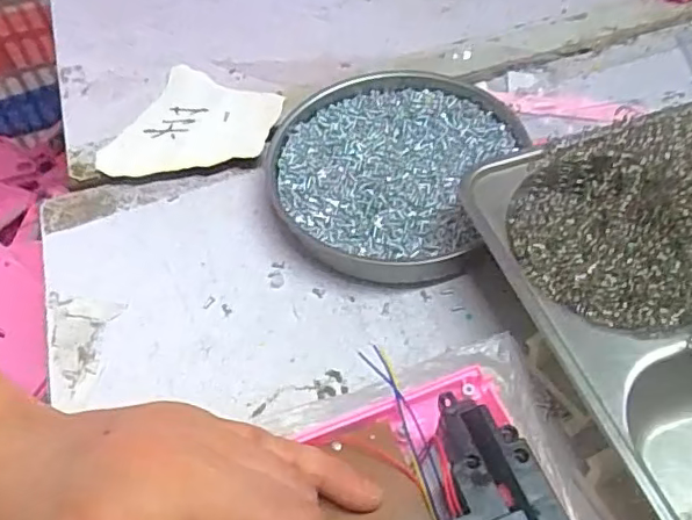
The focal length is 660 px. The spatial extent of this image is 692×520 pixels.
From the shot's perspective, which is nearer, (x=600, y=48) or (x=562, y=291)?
(x=562, y=291)

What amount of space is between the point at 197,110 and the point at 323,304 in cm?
15.8

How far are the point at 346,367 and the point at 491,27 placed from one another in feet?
0.841

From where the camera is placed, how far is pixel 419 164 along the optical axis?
36.5cm

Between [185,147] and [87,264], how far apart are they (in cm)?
8.8

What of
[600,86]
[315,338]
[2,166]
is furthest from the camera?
[2,166]

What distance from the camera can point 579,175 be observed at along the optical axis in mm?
306

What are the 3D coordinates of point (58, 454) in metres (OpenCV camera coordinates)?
(-0.085, 0.057, 0.195)

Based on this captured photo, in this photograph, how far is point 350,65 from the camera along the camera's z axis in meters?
0.425

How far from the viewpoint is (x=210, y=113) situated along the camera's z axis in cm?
40.3

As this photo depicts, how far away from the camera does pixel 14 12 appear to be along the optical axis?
1061 millimetres

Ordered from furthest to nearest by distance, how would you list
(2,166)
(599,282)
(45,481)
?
(2,166)
(599,282)
(45,481)

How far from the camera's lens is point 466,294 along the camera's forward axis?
0.324 metres

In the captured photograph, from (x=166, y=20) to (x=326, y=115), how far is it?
0.562ft

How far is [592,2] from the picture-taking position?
17.50 inches

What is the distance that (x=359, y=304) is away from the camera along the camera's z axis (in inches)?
12.79

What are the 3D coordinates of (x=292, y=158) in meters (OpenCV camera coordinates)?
(-0.030, -0.056, 0.362)

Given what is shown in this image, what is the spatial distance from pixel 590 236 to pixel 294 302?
142 mm

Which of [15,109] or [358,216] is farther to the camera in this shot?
[15,109]

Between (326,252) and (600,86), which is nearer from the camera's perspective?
(326,252)

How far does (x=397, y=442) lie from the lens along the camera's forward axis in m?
0.245

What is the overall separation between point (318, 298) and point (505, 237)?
0.314ft

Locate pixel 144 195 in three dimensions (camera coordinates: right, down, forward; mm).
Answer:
(-115, -37, 377)
